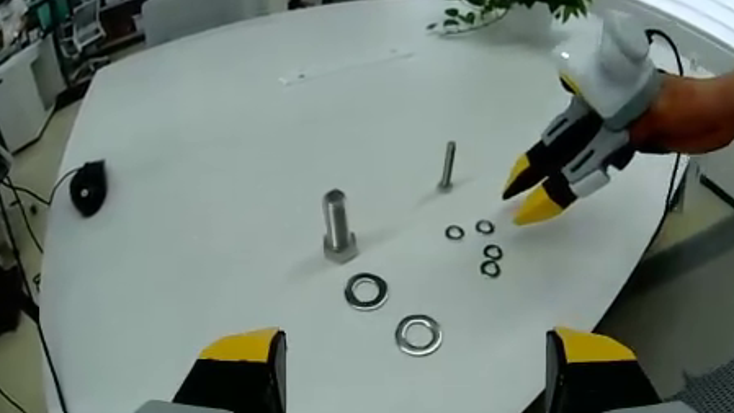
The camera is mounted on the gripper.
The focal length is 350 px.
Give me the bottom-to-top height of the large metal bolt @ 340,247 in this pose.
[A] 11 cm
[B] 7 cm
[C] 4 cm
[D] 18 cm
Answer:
[B] 7 cm
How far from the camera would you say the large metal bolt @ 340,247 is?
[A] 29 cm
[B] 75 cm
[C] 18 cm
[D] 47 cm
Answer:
[A] 29 cm
